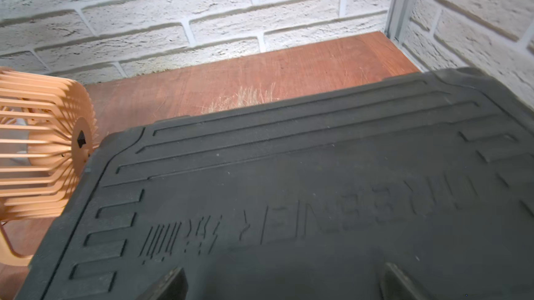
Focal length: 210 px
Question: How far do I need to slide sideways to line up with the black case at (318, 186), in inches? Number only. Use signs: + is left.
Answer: -0.8

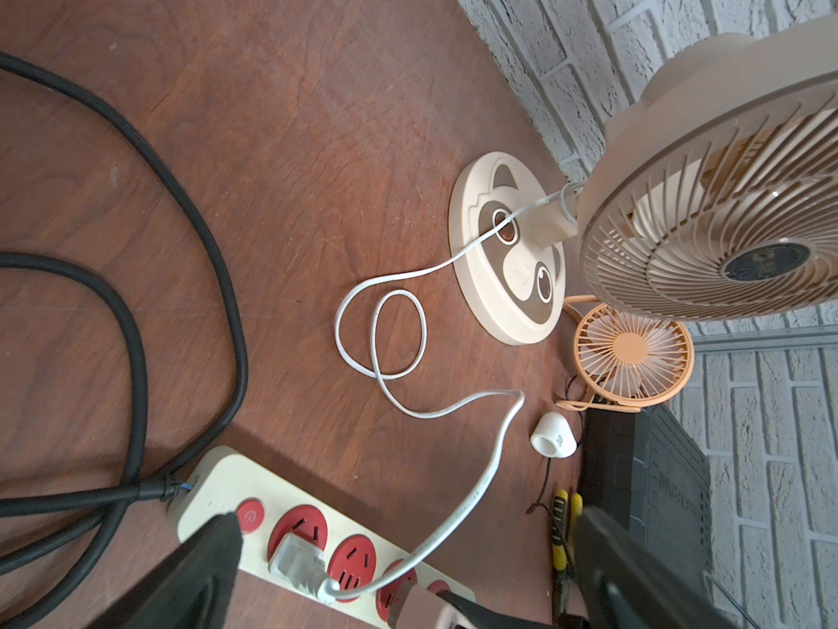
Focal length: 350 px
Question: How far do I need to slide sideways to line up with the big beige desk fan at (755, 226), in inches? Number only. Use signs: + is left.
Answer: -8.9

